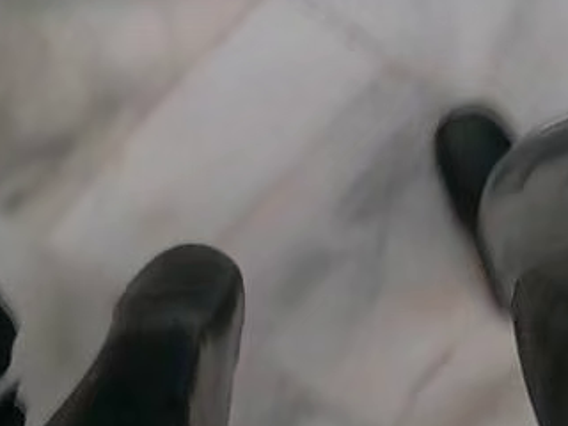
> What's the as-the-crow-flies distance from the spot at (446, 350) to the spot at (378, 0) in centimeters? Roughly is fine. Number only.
29
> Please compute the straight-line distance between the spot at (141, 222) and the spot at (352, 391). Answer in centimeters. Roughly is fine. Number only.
23
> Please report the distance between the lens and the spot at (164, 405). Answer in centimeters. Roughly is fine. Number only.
6
